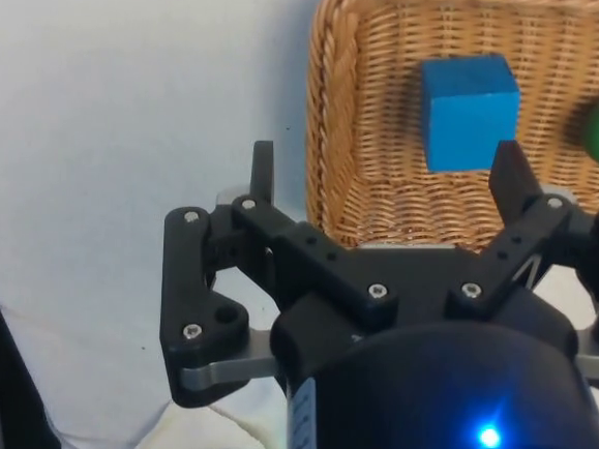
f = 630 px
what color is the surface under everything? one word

white

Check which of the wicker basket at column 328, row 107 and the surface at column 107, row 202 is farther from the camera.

the surface at column 107, row 202

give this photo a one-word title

gripper

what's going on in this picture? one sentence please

a black robot gripper is over a white surface next to a wicker basket that holds a blue block and a green object that's partly out of view.

